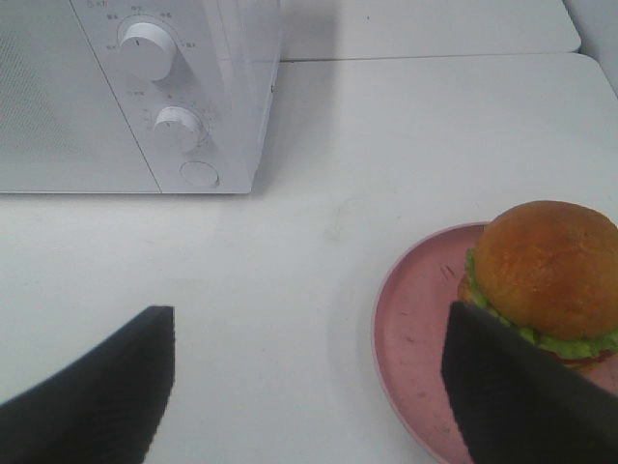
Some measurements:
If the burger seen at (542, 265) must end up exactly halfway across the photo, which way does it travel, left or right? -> Left
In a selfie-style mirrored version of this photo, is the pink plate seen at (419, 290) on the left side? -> Yes
